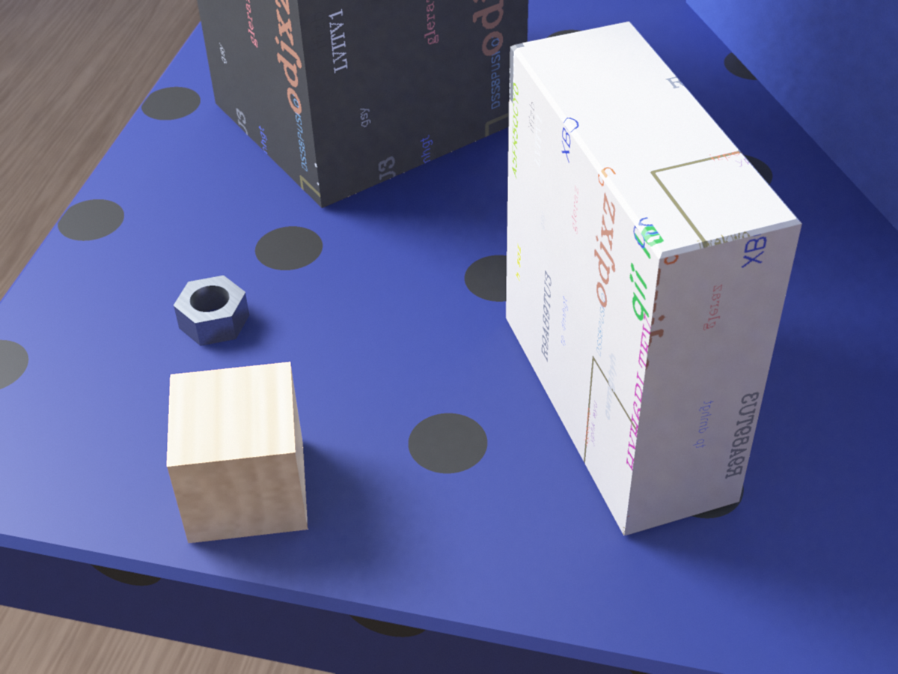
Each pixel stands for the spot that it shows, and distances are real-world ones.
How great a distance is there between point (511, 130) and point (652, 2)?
0.180 m

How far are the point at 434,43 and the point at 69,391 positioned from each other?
136 mm

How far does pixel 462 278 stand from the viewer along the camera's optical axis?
0.341 meters

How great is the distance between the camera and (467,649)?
10.53 inches

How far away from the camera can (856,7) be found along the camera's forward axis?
1.132ft

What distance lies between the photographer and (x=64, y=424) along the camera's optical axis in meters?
0.306

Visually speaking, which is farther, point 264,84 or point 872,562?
point 264,84

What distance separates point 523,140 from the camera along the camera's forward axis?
0.915 feet

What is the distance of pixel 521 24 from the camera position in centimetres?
36.7

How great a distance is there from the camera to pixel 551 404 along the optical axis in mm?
308

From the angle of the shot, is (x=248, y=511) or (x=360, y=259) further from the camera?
(x=360, y=259)

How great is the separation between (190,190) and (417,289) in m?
0.081

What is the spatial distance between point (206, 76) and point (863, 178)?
209 mm

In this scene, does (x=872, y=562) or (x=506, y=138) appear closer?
(x=872, y=562)

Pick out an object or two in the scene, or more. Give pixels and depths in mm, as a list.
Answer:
- nut [206, 300]: 332 mm
- box [640, 271]: 231 mm

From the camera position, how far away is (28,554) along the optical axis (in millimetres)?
283

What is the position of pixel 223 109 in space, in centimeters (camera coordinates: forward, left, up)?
(39.8, 7.1, 7.1)

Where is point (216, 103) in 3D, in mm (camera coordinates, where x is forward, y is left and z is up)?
(401, 74, 74)
